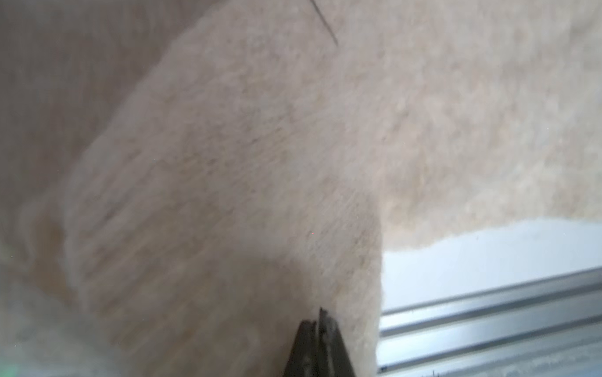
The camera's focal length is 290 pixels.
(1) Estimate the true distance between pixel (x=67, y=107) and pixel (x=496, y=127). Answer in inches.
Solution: 7.3 in.
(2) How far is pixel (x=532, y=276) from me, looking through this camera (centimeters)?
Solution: 19.8 cm.
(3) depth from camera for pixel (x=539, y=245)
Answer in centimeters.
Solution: 18.8 cm.
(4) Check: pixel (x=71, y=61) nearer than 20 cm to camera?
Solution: Yes.
